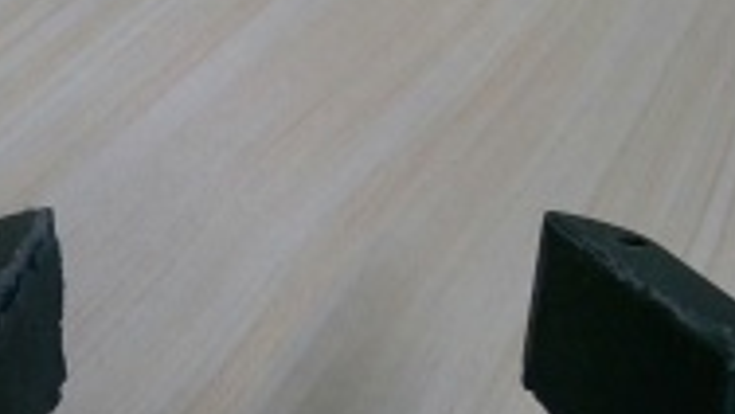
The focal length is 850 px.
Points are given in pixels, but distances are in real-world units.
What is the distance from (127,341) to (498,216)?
0.264 feet

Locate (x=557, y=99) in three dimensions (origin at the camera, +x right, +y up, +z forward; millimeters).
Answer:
(42, 25, 205)

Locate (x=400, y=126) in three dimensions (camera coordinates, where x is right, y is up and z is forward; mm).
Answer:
(6, 17, 186)

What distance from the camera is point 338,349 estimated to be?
0.496 feet

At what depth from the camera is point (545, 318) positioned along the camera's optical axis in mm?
103

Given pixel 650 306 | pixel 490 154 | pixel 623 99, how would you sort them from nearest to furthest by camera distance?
pixel 650 306 → pixel 490 154 → pixel 623 99

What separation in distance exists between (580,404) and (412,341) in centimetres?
6.3

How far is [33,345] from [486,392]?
3.65 inches

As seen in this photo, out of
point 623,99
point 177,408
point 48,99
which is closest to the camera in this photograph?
point 177,408

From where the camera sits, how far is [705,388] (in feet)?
0.25

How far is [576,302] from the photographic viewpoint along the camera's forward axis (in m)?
0.10

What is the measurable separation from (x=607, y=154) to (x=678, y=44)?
0.161ft

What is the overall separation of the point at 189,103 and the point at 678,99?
0.12m

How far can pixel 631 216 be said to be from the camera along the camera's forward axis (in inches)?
7.52

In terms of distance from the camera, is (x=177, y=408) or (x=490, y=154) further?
(x=490, y=154)

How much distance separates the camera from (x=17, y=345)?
76 millimetres

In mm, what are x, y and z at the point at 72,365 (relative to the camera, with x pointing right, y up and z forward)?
(-49, -26, 134)

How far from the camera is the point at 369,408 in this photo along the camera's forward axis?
5.77 inches

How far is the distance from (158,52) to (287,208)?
46 mm

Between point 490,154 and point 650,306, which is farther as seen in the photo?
point 490,154

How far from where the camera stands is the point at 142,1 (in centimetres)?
18.5

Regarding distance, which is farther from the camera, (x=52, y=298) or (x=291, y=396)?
(x=291, y=396)

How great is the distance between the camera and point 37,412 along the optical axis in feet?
0.28
